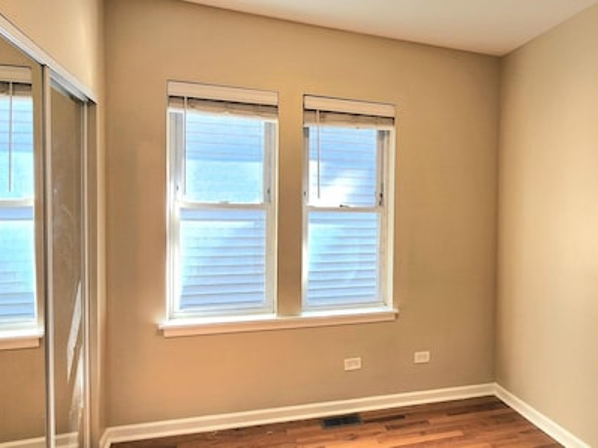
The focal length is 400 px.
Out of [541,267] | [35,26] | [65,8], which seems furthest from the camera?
[541,267]

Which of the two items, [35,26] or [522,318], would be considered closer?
[35,26]

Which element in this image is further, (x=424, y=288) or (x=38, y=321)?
(x=424, y=288)

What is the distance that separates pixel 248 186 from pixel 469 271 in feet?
5.90

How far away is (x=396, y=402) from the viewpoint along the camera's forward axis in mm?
2869

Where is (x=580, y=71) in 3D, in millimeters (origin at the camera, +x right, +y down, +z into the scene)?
(1700, -924, 2161)

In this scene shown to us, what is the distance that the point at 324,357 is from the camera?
2.79 meters

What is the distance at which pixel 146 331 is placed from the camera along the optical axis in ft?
8.59

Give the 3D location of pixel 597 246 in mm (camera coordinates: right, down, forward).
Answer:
(1732, 131, 2067)

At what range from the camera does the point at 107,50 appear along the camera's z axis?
2.52m

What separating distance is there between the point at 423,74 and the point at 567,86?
97cm

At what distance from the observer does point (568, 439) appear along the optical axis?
2255mm

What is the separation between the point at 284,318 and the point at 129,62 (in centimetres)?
185

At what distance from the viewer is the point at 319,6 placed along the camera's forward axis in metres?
2.42

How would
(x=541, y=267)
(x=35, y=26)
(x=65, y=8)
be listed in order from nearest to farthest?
(x=35, y=26), (x=65, y=8), (x=541, y=267)

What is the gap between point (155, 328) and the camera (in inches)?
103

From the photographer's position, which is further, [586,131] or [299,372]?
[299,372]

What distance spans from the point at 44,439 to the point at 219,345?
1059mm

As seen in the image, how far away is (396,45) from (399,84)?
0.27 metres

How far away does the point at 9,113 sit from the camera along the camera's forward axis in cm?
145

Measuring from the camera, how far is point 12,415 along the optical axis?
1.50 m

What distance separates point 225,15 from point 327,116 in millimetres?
881

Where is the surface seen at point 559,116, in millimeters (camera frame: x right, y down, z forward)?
(1677, -695, 2323)
